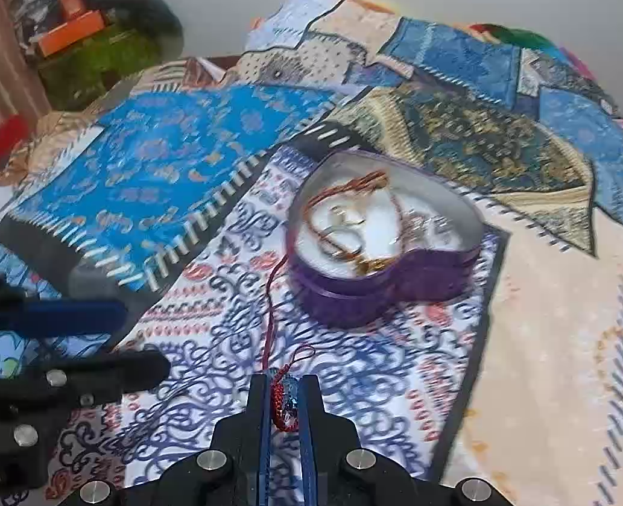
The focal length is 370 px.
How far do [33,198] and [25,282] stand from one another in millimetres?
137

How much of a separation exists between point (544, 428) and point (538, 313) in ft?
0.218

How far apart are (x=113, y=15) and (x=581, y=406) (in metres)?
1.777

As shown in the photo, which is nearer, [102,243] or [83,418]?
[83,418]

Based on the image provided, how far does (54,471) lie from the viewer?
0.366 ft

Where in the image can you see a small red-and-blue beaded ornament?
(287,407)

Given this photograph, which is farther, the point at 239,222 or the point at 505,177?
the point at 505,177

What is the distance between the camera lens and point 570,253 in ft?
0.686

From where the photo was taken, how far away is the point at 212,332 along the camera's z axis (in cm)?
18.5

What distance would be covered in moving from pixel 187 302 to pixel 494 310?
165 millimetres

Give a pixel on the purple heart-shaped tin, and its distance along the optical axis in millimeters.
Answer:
(380,283), 153 millimeters

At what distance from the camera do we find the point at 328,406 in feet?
0.454

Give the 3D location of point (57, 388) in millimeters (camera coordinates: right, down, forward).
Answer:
(-75, 38, 86)

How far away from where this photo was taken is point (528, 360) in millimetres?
161

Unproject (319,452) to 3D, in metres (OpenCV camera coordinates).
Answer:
(0.003, 0.045, 0.077)

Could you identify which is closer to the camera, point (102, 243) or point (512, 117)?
point (102, 243)

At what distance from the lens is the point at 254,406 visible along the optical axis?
93 mm

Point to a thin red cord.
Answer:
[272,312]

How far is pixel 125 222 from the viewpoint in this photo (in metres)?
0.211

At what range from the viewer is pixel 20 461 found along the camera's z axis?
0.199 ft

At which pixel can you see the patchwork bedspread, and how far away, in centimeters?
(559, 332), 17.3 centimeters
